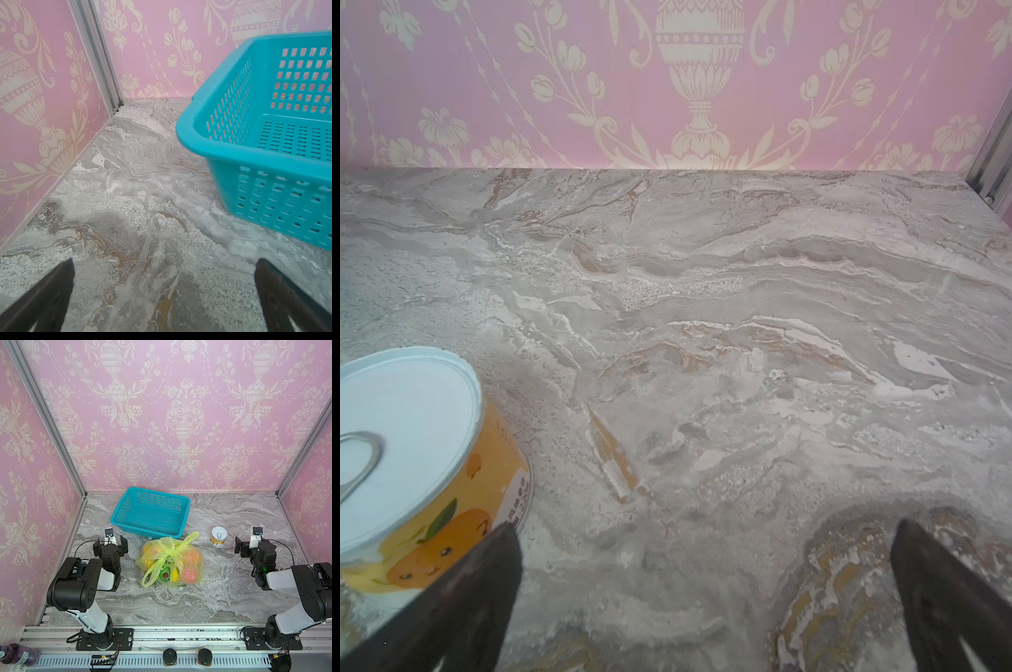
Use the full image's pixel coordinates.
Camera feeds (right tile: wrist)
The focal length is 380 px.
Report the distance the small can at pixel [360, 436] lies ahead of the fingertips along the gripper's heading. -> 4.0 cm.
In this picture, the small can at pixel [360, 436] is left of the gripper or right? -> Left.
